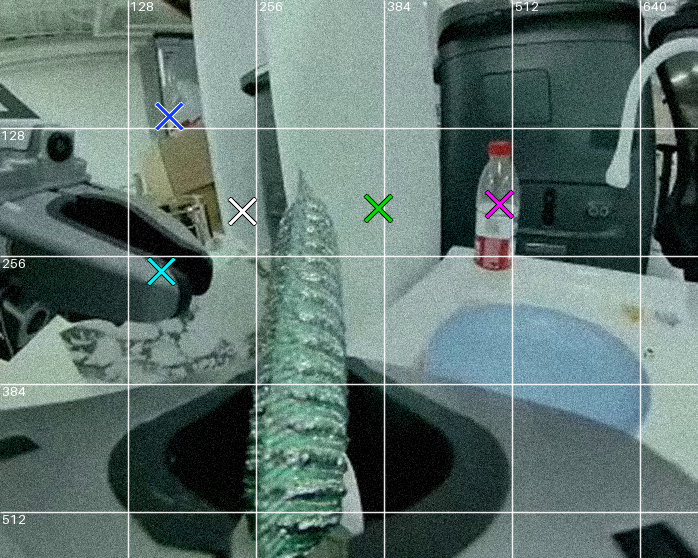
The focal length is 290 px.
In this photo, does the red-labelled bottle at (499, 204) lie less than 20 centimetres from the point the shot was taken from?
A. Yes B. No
B
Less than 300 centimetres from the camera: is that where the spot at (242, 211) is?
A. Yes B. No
A
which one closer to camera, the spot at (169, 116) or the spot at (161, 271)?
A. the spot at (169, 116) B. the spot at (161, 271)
B
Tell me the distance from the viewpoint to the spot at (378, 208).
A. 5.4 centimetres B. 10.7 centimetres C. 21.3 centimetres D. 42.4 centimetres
D
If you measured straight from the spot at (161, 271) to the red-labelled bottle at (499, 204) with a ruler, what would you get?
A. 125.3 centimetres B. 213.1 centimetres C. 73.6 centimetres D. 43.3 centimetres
D
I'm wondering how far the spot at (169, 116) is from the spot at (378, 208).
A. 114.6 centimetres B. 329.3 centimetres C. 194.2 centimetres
C
